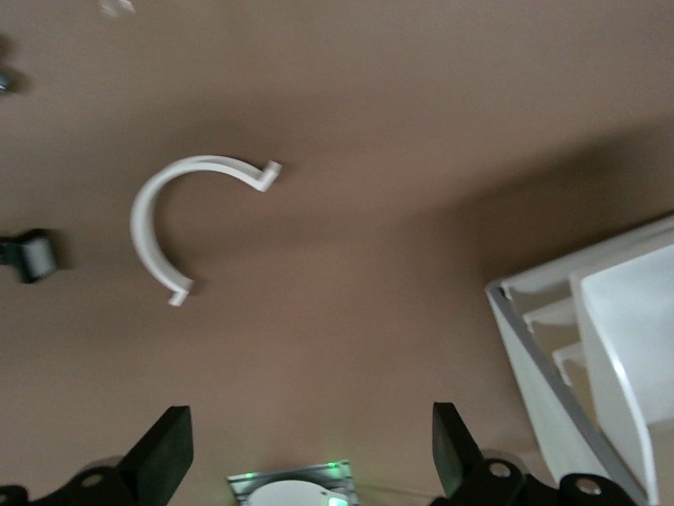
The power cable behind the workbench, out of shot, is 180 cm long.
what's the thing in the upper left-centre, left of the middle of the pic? a white C-shaped curved piece
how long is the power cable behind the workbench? It's 180 cm long, going by the note.
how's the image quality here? It's a bit soft and grainy, with dim lighting and soft shadows on the surface.
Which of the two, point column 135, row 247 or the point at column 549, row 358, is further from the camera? point column 135, row 247
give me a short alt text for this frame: Wrist camera view of a brown surface with a few scattered items and black gripper fingers at the bottom edge.
